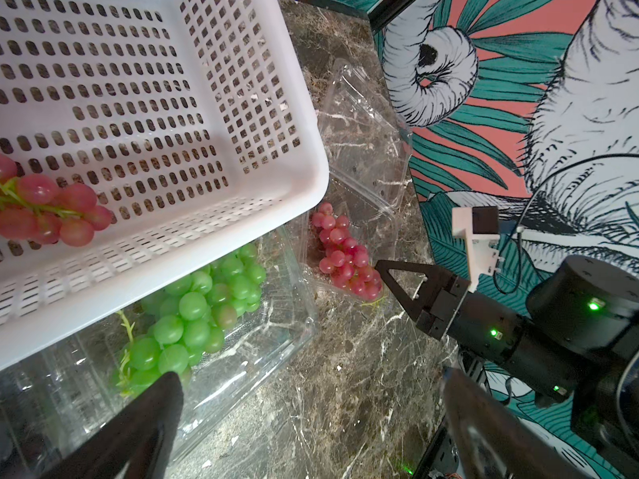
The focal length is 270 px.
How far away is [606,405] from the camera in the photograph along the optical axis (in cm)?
20.7

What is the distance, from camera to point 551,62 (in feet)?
1.387

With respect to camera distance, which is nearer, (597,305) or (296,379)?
(597,305)

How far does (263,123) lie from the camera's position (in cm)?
25.7

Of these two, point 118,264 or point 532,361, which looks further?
point 532,361

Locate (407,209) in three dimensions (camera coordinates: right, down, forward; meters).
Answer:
(0.170, -0.055, 0.527)

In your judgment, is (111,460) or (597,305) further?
(597,305)

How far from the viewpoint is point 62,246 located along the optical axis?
193 millimetres

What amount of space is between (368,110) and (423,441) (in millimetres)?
545

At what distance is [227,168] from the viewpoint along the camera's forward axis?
0.284 meters

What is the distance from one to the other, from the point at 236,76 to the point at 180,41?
77 mm

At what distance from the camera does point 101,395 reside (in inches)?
7.99

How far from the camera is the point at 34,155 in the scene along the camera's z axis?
18.6 centimetres

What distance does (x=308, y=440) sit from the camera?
1.058ft

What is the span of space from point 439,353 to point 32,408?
57.0 cm

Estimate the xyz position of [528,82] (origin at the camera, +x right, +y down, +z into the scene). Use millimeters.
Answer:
(343, -242, 448)

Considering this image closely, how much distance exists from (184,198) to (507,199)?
1.816 ft

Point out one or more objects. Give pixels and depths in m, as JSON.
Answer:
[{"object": "white basket", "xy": [266, 215], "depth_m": 0.194}]
